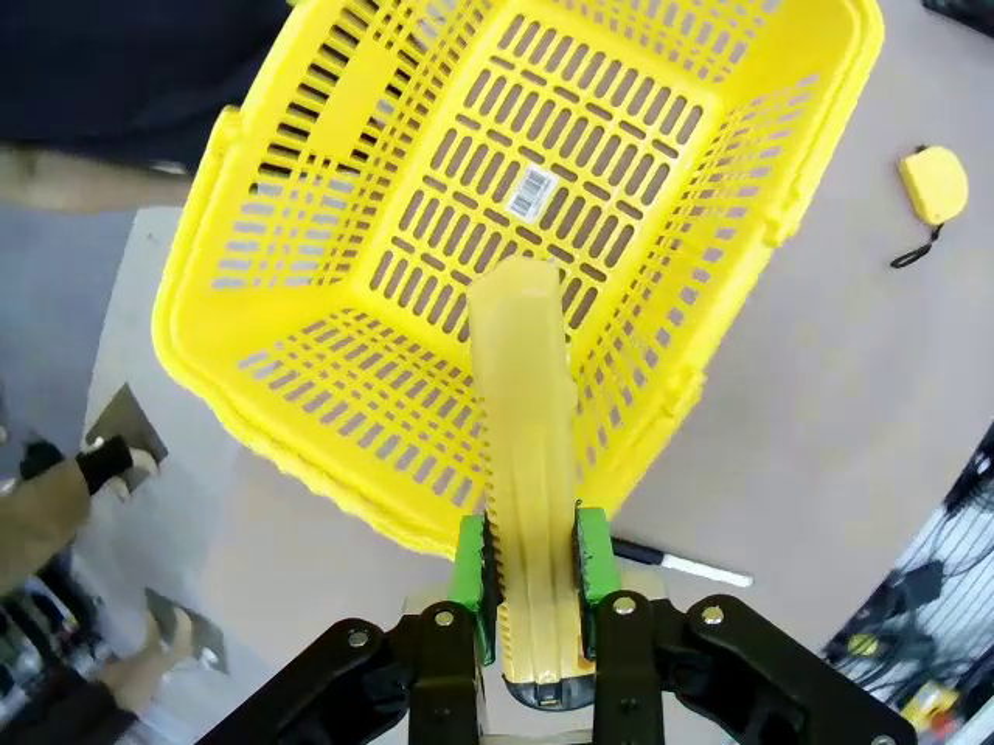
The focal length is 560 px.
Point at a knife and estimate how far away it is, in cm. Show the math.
Location: (527, 421)
Opposite edges: (488, 489), (575, 480)
Apparent size = sqrt((575 - 488)**2 + (489 - 480)**2) = 87 px
True size ~ 2.1 cm
Distance = focal length * true size / apparent size = 560 * 2.1 / 87 = 13.5 cm
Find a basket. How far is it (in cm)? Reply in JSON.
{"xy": [698, 280], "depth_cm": 25.8}
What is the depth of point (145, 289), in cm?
148.8
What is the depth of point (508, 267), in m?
0.121
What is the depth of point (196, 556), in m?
1.694
